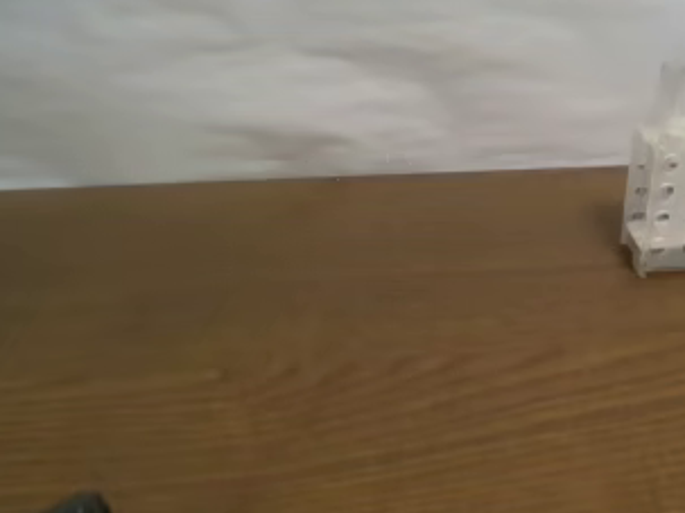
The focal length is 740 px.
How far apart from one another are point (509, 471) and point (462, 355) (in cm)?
9.1

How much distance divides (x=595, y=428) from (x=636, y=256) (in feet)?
0.509

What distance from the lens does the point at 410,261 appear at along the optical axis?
1.655 feet

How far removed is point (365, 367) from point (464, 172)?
0.273 m

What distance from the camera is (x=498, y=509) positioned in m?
0.310

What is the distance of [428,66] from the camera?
1.930 feet

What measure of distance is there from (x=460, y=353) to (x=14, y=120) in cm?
42.5

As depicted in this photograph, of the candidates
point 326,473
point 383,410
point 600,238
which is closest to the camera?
point 326,473

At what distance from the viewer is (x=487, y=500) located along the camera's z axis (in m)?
0.315

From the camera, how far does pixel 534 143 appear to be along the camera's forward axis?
2.013ft

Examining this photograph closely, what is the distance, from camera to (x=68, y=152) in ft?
2.119

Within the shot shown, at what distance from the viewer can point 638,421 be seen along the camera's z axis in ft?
1.134

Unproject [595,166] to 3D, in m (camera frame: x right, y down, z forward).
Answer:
(0.223, -0.080, 0.619)

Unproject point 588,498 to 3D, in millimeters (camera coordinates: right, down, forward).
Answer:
(109, 107, 308)

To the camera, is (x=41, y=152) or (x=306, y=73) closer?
(x=306, y=73)

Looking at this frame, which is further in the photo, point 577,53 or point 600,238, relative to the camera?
point 577,53

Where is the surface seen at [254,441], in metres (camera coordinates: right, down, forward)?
(-0.041, 0.090, 0.366)

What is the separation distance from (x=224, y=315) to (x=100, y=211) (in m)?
0.199

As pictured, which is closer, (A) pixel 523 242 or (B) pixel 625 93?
(A) pixel 523 242

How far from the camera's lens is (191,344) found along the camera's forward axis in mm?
444

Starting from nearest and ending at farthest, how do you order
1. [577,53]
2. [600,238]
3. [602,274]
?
[602,274]
[600,238]
[577,53]

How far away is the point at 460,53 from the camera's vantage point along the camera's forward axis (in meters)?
0.580

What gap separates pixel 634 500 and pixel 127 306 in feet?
1.068
